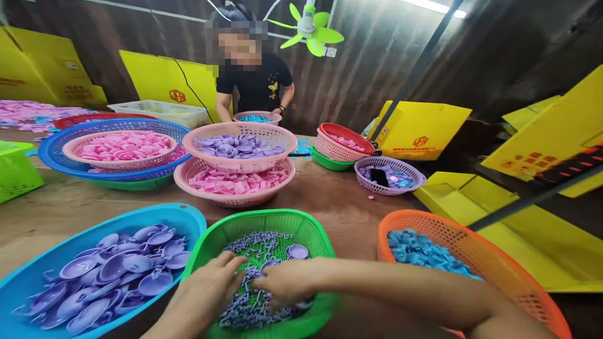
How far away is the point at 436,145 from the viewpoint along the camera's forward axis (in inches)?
66.77

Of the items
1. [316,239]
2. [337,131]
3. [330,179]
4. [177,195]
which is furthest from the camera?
[337,131]

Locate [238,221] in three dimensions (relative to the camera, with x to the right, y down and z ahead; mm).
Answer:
(-159, 177, 438)

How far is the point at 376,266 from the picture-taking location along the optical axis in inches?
10.27

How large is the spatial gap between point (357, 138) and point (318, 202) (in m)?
0.544

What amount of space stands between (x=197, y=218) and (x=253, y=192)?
142mm

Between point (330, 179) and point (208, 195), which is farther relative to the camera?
point (330, 179)

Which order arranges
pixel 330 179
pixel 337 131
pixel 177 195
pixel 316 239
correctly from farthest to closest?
1. pixel 337 131
2. pixel 330 179
3. pixel 177 195
4. pixel 316 239

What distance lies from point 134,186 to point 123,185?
3.1cm

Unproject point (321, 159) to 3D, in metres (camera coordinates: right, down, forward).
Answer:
(0.106, -0.070, 0.826)

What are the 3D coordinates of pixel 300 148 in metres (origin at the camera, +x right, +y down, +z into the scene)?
(-0.004, -0.186, 1.038)

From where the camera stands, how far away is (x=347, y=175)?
2.686 feet

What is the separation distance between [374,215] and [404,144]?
54.32 inches

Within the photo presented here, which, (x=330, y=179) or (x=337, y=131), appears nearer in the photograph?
(x=330, y=179)

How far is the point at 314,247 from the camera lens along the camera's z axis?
419mm

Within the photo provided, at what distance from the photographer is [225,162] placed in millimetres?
471

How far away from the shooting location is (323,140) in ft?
2.476

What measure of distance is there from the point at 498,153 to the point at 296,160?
1.306m

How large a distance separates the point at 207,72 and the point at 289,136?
1051 mm

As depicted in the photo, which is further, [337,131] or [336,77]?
[336,77]

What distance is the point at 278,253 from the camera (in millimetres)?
435

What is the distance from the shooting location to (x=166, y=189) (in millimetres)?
572

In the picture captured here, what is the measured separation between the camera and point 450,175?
1.148m
